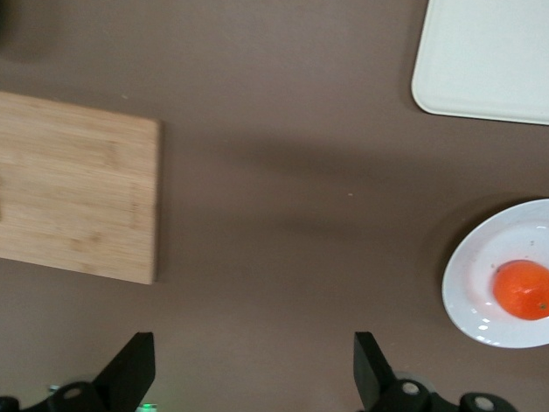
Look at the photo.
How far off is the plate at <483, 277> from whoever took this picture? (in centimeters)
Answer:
Roughly 46.3 cm from the viewpoint.
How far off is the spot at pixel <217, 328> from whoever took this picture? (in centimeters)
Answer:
Roughly 53.0 cm from the viewpoint.
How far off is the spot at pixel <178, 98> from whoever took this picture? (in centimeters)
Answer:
Roughly 41.4 cm from the viewpoint.
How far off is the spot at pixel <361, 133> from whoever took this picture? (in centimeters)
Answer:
Roughly 41.5 cm from the viewpoint.
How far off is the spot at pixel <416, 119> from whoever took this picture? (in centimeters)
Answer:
Roughly 40.6 cm from the viewpoint.
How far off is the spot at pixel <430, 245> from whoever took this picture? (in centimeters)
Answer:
Roughly 46.0 cm from the viewpoint.
